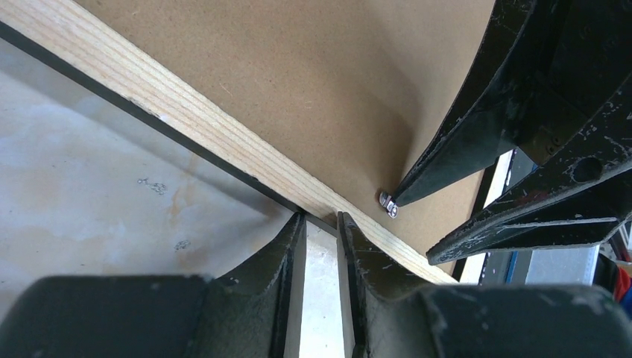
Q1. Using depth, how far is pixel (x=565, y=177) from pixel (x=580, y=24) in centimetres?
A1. Estimated: 5.7 cm.

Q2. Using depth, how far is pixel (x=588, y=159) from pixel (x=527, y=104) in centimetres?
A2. They're about 5.5 cm apart.

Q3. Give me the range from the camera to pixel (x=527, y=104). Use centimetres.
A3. Estimated at 15.5 cm.

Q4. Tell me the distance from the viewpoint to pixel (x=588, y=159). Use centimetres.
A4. Depth: 10.9 cm.

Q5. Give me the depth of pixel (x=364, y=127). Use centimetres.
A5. About 16.6 cm from the camera.

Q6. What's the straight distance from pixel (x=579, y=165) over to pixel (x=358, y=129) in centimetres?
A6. roughly 9.1 cm

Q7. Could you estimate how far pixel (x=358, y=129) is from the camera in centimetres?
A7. I'd estimate 16.4 cm.

